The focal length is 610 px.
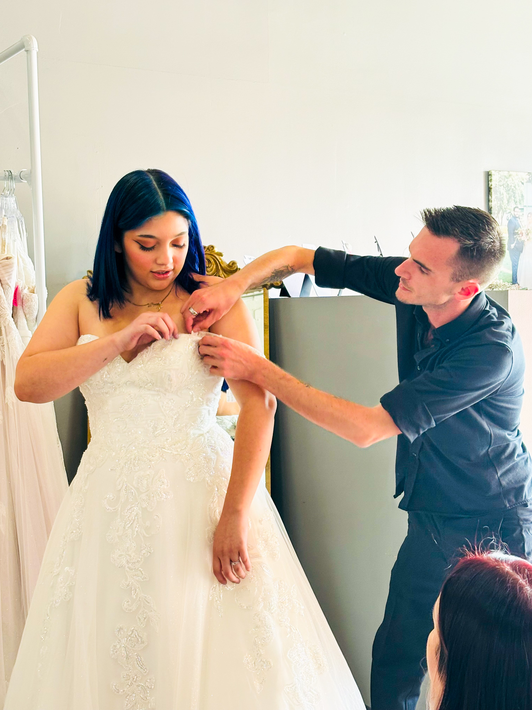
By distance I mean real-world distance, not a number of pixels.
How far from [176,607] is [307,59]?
229cm

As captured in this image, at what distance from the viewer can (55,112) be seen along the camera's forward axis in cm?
225

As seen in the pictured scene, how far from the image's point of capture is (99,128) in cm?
230

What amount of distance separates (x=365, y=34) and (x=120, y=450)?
2.29 metres

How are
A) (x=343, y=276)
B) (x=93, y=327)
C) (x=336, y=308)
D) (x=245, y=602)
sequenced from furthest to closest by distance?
(x=336, y=308)
(x=343, y=276)
(x=93, y=327)
(x=245, y=602)

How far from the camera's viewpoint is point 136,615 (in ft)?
3.75

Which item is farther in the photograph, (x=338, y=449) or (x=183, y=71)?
(x=183, y=71)

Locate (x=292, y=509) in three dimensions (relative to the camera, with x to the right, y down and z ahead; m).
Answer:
(0.10, 0.56, 2.24)

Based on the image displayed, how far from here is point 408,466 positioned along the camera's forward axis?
1493 mm

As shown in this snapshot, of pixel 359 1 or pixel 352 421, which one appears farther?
pixel 359 1

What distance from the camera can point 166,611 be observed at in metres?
1.14

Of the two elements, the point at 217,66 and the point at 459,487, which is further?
the point at 217,66

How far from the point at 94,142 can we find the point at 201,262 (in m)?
1.08

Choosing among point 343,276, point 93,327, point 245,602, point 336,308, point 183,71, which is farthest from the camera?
point 183,71

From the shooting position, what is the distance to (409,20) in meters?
2.78

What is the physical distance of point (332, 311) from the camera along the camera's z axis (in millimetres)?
2041

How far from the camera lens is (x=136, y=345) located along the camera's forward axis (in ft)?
4.32

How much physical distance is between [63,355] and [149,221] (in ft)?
1.12

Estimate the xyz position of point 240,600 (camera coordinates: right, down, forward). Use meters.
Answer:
(-0.05, 0.47, 1.17)

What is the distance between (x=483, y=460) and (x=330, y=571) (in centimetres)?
89

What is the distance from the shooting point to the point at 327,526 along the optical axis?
2.09 m

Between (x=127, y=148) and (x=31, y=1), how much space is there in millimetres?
595

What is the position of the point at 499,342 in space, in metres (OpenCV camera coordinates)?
(0.49, -0.03, 1.28)
